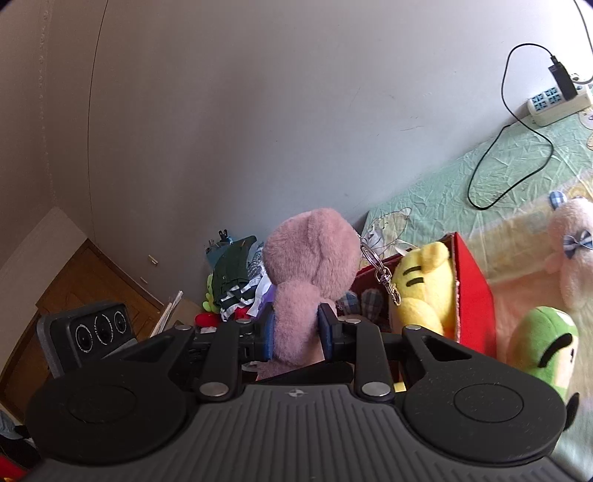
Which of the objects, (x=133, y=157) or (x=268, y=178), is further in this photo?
(x=133, y=157)

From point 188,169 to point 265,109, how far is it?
436 millimetres

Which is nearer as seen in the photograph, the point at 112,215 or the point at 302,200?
the point at 302,200

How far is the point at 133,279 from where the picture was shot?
230.1 cm

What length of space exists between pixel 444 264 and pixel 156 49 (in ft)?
3.087

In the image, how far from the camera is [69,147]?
1211 mm

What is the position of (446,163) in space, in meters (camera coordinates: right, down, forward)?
(0.367, -0.191, 0.598)

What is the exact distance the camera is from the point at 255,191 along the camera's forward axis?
92.0 cm

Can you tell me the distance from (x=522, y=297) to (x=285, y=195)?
739 millimetres

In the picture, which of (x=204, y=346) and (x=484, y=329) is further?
(x=484, y=329)

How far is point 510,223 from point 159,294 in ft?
8.157

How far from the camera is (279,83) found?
2.035ft

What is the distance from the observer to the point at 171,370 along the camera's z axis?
6.2 cm

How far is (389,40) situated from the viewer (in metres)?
0.453

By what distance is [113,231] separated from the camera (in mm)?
1718

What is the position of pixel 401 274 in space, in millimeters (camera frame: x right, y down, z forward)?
(94, 31, 242)

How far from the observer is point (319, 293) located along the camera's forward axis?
14.0cm
